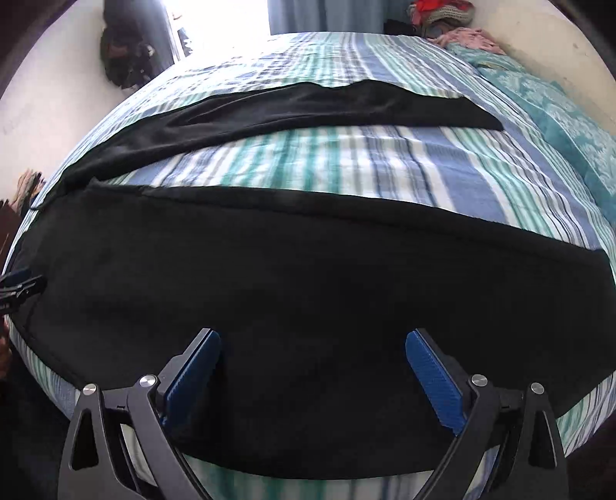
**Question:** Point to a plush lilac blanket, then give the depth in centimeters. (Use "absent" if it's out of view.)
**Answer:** absent

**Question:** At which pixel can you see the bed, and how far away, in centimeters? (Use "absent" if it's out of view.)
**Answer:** (346, 162), 18.4 cm

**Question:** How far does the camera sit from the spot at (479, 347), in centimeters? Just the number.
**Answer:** 9.3

